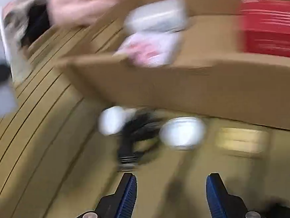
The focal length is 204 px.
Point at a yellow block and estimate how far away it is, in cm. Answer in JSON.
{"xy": [241, 138], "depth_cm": 15.3}
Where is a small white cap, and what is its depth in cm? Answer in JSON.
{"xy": [112, 121], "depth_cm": 19.5}
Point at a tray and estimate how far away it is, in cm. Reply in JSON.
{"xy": [225, 96], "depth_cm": 15.1}
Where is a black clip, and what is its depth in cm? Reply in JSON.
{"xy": [139, 133], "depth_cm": 19.0}
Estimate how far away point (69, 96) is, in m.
0.275
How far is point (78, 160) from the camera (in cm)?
20.0
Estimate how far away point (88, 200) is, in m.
0.169
